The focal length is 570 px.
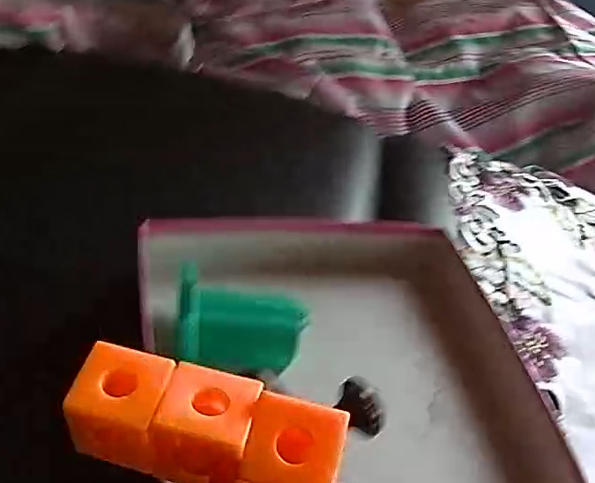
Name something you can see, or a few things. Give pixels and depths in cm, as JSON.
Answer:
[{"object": "striped blanket", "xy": [455, 58], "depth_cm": 73.0}]

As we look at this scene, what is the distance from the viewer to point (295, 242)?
330 millimetres

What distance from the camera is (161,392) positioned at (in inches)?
4.69

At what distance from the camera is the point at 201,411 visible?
0.12 m

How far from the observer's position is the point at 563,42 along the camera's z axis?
73.7 centimetres

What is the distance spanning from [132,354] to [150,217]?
0.24m

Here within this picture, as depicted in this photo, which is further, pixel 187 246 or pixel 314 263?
pixel 314 263

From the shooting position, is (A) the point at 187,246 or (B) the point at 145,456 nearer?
(B) the point at 145,456

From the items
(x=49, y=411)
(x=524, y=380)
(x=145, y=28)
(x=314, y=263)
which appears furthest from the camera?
(x=145, y=28)

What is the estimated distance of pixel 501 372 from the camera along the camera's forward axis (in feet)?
0.96

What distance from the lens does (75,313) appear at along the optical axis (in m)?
0.28

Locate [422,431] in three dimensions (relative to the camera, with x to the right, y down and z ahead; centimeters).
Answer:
(6.4, 9.4, 26.9)

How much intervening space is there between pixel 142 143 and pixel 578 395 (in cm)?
36.0

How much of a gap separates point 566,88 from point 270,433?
72.5cm

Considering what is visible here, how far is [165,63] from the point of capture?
56.8 centimetres

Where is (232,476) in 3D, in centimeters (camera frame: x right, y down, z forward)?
(-1.4, 4.9, 11.2)

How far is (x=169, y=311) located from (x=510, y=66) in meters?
0.63

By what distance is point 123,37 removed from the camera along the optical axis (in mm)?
589
